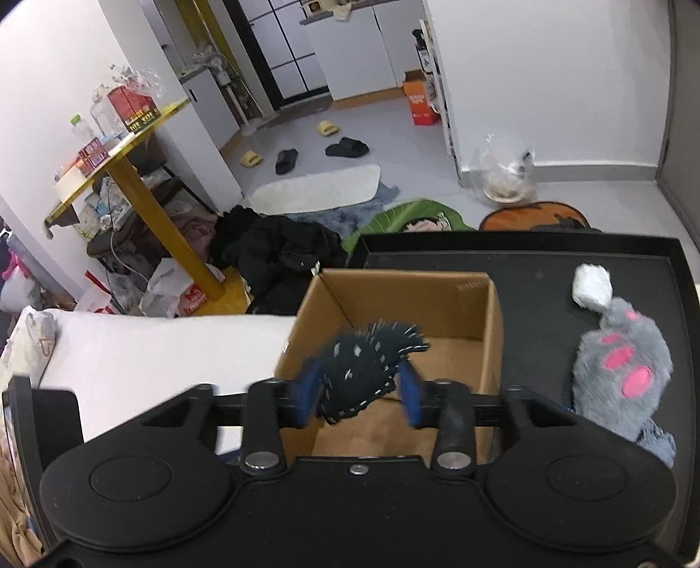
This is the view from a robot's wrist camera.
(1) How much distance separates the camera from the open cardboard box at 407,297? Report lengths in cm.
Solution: 25.7
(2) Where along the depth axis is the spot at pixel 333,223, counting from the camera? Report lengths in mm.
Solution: 1187
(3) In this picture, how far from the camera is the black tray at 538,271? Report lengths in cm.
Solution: 30.9
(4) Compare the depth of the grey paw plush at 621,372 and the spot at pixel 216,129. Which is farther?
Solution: spot at pixel 216,129
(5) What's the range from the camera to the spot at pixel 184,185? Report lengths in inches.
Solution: 46.8
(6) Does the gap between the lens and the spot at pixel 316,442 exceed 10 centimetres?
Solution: yes
